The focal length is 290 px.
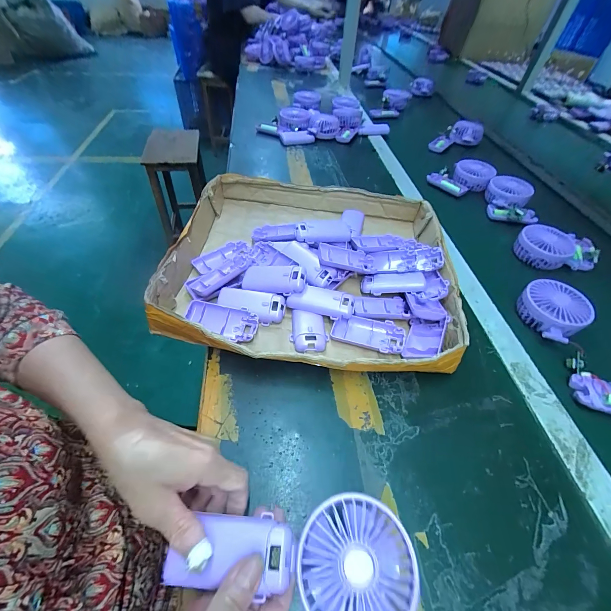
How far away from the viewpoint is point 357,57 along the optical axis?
4.992ft

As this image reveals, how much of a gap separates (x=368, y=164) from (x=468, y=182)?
0.821ft

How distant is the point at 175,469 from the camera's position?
22.0 centimetres

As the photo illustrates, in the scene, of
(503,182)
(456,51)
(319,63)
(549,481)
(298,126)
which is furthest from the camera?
(456,51)

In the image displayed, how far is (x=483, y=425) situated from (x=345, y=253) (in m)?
0.299

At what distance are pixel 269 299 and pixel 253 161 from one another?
1.721 ft

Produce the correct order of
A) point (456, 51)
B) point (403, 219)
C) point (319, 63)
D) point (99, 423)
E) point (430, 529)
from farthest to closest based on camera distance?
point (456, 51) > point (319, 63) > point (403, 219) > point (430, 529) > point (99, 423)

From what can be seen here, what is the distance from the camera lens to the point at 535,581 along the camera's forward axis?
26.3cm

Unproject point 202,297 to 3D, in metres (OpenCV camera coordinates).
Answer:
(-0.146, -0.012, 0.414)

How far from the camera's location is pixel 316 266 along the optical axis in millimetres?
446

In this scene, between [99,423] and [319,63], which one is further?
[319,63]

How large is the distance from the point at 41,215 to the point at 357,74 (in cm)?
221.5

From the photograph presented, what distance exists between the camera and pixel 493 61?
174.4 centimetres

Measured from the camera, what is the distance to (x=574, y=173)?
35.87 inches

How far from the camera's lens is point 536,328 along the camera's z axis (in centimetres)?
44.7

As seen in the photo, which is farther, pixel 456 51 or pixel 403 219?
pixel 456 51

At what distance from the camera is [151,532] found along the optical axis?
0.996ft

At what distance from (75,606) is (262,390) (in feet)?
0.713

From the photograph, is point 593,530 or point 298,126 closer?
point 593,530

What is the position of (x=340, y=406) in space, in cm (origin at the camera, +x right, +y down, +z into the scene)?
(4.2, 12.1, 35.1)

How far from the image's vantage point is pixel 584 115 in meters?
1.138

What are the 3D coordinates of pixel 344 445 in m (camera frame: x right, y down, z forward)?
(0.043, 0.154, 0.322)

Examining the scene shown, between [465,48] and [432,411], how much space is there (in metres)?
2.355
